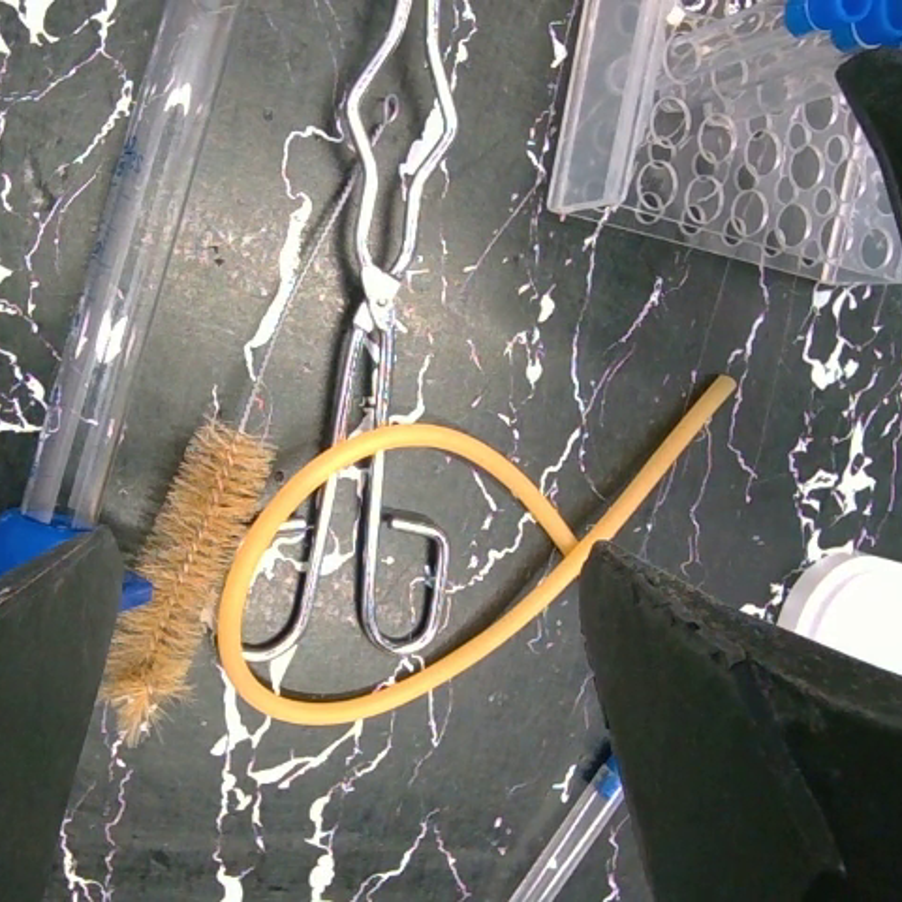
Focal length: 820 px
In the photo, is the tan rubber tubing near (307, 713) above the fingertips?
No.
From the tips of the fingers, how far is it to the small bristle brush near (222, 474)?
9.4 centimeters.
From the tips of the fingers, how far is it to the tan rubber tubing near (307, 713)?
13.6 centimeters.
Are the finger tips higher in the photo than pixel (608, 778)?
Yes.
